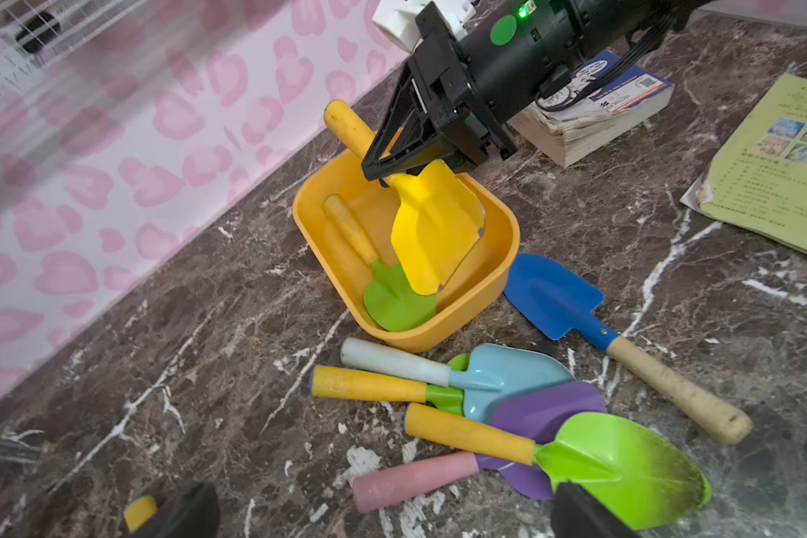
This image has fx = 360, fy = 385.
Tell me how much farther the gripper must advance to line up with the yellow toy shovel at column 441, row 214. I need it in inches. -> 8.4 inches
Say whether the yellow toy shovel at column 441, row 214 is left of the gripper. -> no
